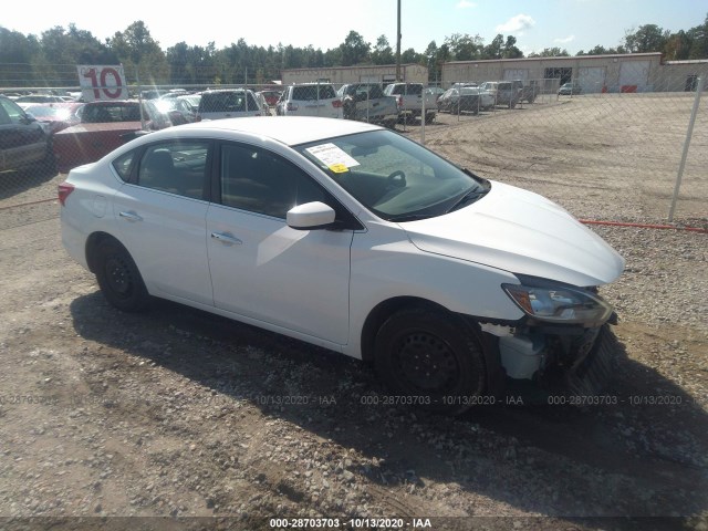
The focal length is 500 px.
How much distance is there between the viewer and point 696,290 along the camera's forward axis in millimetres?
4660

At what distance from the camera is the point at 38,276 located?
216 inches

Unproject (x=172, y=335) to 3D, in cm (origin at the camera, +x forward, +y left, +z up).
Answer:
(418, 152, -59)

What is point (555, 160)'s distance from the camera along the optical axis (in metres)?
12.8

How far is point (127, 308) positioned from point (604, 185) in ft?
29.3

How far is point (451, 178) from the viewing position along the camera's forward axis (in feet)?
12.5

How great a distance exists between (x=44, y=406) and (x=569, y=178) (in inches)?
399

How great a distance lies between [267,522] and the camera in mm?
2408

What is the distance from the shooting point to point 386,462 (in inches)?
108

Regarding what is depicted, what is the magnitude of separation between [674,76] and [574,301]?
22686 millimetres

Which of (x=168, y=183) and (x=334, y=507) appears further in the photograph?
(x=168, y=183)

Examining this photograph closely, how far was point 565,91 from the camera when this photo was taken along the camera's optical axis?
4103 centimetres

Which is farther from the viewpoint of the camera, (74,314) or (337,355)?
(74,314)

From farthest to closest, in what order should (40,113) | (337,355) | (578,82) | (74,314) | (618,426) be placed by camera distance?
(578,82) → (40,113) → (74,314) → (337,355) → (618,426)

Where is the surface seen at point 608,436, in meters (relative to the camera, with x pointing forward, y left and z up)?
(2.90, -1.48, -0.99)

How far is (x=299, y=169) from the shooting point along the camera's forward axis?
3287 millimetres

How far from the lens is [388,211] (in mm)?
3125

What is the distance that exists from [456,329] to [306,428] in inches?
42.7

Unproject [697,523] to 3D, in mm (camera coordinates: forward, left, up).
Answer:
(2318, -1589, -1195)

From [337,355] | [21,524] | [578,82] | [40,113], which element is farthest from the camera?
[578,82]

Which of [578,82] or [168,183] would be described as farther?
[578,82]

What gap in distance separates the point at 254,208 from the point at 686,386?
10.2 ft

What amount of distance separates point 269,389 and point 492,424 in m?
1.47
